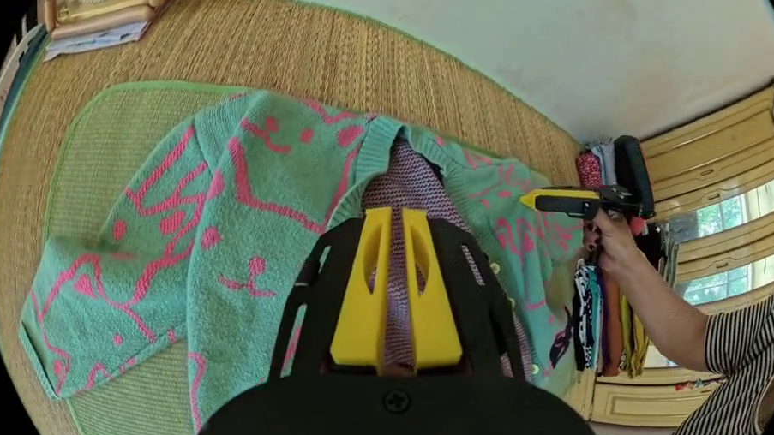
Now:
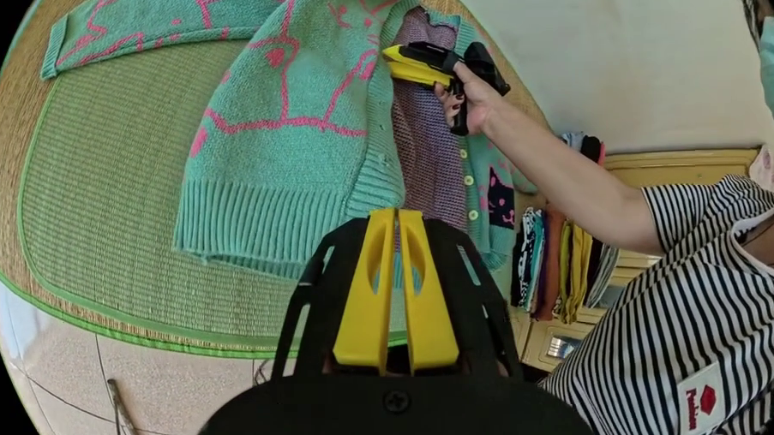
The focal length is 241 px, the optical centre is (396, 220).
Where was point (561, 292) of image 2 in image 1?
[625, 349]
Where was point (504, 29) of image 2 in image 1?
[502, 64]
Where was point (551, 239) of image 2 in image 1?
[609, 298]
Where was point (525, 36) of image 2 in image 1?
[529, 63]
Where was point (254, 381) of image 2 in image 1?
out of view
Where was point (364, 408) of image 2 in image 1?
on the gripper
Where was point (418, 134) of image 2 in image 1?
hidden
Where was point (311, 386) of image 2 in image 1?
on the gripper
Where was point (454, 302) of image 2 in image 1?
on the gripper
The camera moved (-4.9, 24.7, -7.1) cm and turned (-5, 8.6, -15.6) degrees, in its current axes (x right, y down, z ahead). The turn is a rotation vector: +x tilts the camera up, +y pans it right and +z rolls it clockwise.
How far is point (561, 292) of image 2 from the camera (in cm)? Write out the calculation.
In image 1: (625, 349)
Lens distortion: too large to triangulate
Depth by eye ≈ 62.3 cm
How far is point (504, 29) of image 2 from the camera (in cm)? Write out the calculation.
In image 1: (502, 64)
Lens distortion: too large to triangulate
Depth by eye ≈ 57.7 cm
